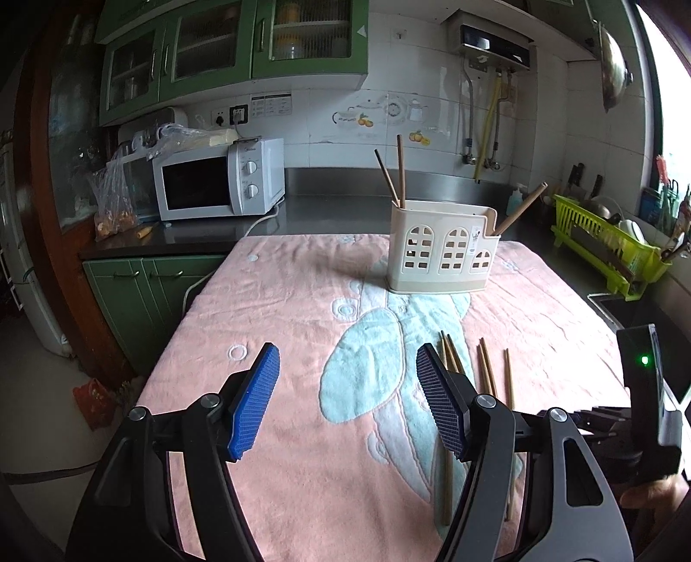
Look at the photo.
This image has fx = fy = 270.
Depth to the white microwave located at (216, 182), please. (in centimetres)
74.9 centimetres from the camera.
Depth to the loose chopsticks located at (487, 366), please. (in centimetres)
29.9 centimetres from the camera.
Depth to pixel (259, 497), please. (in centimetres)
16.2 centimetres from the camera.
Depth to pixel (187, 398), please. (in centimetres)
24.0 centimetres from the camera.
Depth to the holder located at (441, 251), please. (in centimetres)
40.6 centimetres from the camera.
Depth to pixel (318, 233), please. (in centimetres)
70.4 centimetres from the camera.
